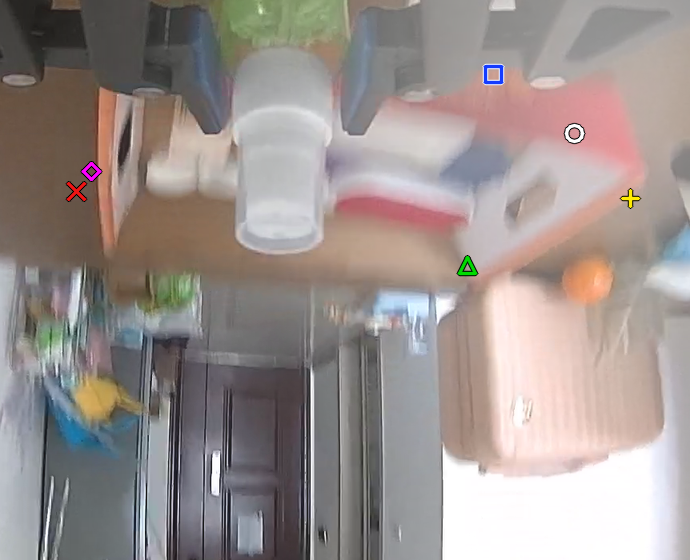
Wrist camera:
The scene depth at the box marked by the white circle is 13 in.
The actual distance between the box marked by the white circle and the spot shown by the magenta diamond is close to 15 in.
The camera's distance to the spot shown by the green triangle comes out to 21 in.
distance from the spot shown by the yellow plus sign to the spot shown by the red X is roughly 21 in
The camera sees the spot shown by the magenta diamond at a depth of 18 in.
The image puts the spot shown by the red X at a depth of 19 in.
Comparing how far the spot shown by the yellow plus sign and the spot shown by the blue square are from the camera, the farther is the spot shown by the yellow plus sign.
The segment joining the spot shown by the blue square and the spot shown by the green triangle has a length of 10 in.
